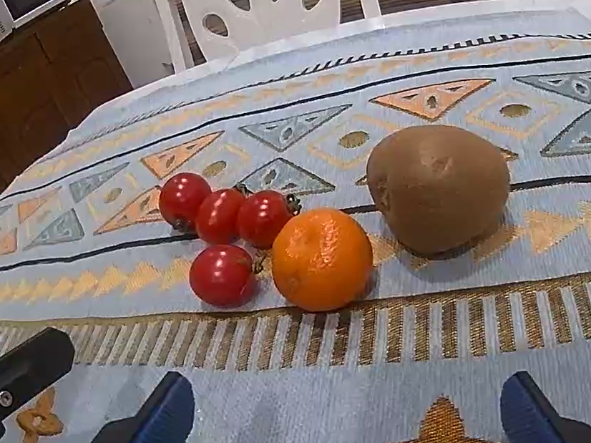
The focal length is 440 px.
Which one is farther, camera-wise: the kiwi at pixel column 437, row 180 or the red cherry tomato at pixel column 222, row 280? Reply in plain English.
Looking at the kiwi at pixel column 437, row 180 and the red cherry tomato at pixel column 222, row 280, the one further back is the red cherry tomato.

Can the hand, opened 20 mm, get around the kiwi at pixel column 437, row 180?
No

